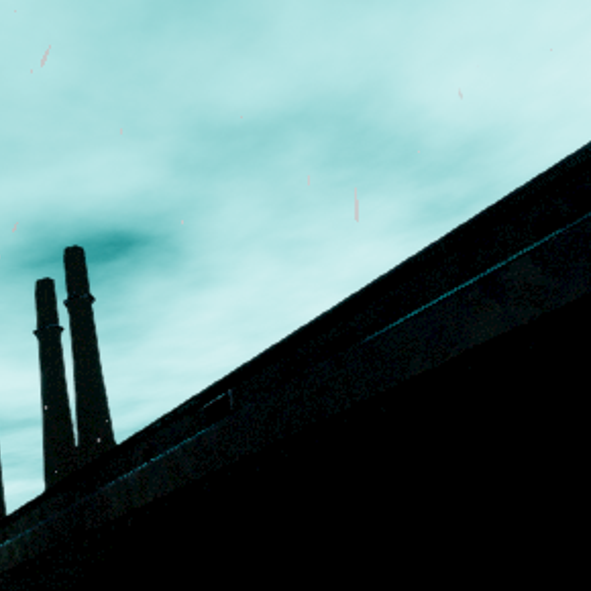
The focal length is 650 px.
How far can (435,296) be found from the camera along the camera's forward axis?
1.37m

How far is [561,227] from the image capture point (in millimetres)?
1168

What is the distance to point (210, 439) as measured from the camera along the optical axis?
1874 millimetres

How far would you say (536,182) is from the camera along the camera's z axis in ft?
3.76

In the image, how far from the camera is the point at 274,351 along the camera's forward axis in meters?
1.70

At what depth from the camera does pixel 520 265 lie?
117cm

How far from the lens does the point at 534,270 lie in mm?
1151

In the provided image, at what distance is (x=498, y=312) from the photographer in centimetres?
120

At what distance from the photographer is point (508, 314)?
3.90ft
